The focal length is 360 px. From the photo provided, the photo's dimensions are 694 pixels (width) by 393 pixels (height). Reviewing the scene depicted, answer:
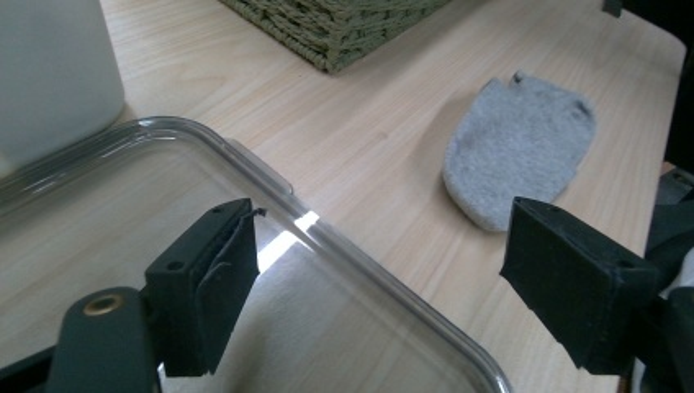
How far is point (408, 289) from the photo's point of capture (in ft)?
0.489

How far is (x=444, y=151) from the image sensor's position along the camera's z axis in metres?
0.203

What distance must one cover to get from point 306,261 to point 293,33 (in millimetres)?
141

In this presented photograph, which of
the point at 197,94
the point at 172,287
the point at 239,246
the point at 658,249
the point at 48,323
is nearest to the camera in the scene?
the point at 172,287

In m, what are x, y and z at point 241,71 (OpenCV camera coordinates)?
(-0.061, -0.072, 0.203)

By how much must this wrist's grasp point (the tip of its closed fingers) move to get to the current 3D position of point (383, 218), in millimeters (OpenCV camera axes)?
(8, 3, 55)

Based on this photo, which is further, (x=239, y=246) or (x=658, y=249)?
(x=658, y=249)

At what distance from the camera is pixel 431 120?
0.216 m

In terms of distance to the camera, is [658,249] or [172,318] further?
[658,249]

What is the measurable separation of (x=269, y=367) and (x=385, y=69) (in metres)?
0.189

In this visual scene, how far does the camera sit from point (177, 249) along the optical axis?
0.069 metres

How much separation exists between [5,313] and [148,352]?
0.103 m

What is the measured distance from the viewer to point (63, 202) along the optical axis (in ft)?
0.450

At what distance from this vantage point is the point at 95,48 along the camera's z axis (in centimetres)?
13.3

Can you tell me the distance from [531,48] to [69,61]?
0.314 m

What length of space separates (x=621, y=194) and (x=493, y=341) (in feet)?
0.472

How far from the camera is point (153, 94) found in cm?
17.9

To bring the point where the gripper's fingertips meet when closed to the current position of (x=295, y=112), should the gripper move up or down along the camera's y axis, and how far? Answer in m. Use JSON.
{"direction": "up", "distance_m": 0.054}

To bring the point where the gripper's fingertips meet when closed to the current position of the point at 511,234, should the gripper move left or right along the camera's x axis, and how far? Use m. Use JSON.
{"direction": "right", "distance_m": 0.035}

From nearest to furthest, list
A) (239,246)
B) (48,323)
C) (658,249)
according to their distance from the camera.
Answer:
(239,246) → (48,323) → (658,249)

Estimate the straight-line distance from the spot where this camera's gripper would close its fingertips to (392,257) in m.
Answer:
0.049

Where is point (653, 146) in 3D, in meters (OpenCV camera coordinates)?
(0.222, -0.036, 0.255)

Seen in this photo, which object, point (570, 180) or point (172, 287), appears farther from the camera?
point (570, 180)

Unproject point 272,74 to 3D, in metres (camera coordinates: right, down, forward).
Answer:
(-0.044, -0.071, 0.207)

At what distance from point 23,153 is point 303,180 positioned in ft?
0.355

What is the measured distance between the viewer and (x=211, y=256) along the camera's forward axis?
7.1 centimetres

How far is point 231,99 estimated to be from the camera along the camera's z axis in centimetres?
18.9
